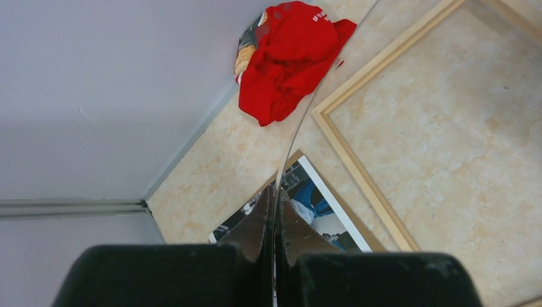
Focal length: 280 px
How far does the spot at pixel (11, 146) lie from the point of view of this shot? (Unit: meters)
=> 0.488 m.
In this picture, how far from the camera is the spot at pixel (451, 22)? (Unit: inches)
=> 18.1 in.
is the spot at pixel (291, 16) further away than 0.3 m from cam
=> Yes.
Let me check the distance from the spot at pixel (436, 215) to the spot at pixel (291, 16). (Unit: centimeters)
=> 43.0 cm.
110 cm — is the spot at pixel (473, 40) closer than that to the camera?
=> Yes.
